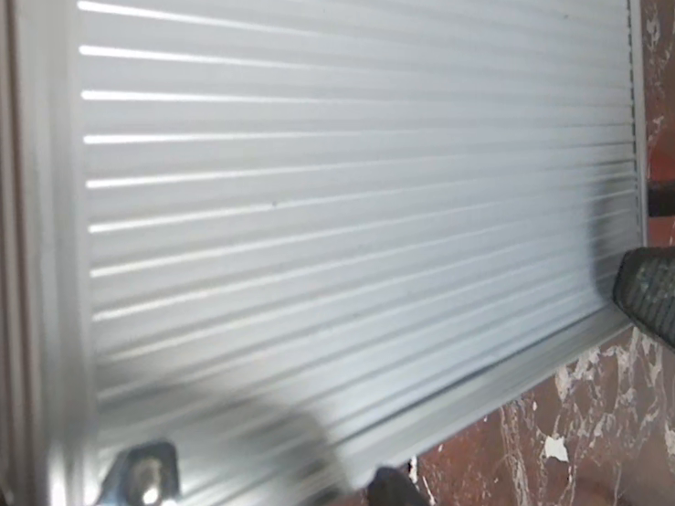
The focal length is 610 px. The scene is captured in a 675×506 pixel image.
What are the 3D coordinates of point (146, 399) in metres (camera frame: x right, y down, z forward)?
(-0.025, 0.018, 0.081)

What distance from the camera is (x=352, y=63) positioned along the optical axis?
0.347ft

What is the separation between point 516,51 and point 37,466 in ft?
0.429

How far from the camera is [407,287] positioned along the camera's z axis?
0.122 m

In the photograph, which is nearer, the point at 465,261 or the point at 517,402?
the point at 465,261

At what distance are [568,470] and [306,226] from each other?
30.1 centimetres

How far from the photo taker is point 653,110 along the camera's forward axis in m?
0.456

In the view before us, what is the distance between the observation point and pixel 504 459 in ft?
1.015

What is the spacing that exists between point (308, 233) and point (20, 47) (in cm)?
5.3

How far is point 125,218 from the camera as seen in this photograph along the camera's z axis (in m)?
0.076

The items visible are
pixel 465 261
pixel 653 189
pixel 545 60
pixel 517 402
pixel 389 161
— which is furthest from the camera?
pixel 517 402

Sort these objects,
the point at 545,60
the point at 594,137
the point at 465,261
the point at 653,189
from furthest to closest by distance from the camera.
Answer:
1. the point at 653,189
2. the point at 594,137
3. the point at 545,60
4. the point at 465,261

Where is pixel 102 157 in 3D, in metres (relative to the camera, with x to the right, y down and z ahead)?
(-0.029, -0.011, 0.072)

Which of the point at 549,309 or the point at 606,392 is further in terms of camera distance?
the point at 606,392

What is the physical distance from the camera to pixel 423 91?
12.3 cm

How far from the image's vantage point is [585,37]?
186 millimetres

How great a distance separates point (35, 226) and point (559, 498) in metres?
0.336

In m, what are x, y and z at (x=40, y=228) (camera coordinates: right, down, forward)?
(-0.034, -0.002, 0.066)

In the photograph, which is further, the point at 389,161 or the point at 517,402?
the point at 517,402

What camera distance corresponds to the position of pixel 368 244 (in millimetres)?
112

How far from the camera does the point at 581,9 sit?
0.604ft

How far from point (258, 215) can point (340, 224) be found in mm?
18
